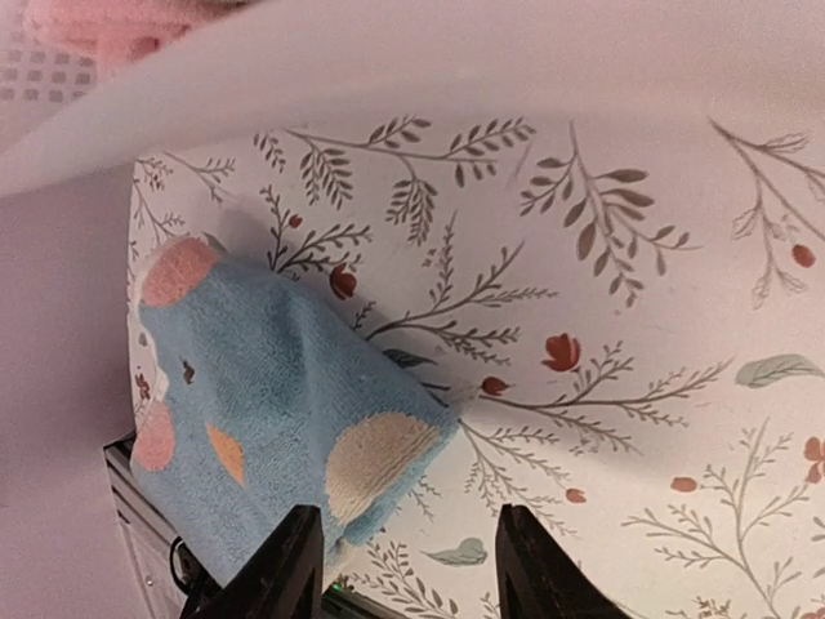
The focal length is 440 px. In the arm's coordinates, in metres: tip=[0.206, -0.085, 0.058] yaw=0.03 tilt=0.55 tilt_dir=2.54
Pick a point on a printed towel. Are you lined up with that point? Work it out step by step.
Printed towel: pixel (258, 400)
Spot straight below the gripper: (484, 436)
Error right in the image ≈ -0.071 m
Error up in the image ≈ 0.011 m
Image right, in the arm's axes = (cos(yaw), sin(yaw)) = (cos(0.03), sin(0.03)) = (1.000, 0.030)
Image up, in the arm's axes = (-sin(yaw), cos(yaw)) = (-0.030, 1.000)
Move = error right × image right + error up × image up = -0.071 × (1.000, 0.030) + 0.011 × (-0.030, 1.000) = (-0.071, 0.009) m
New position = tip + move = (0.206, -0.085) + (-0.071, 0.009) = (0.135, -0.076) m
Length of the move = √((-0.071)² + 0.009²) = 0.072 m
Lined up (within 0.02 m)? 0.072 ≥ 0.02, so no
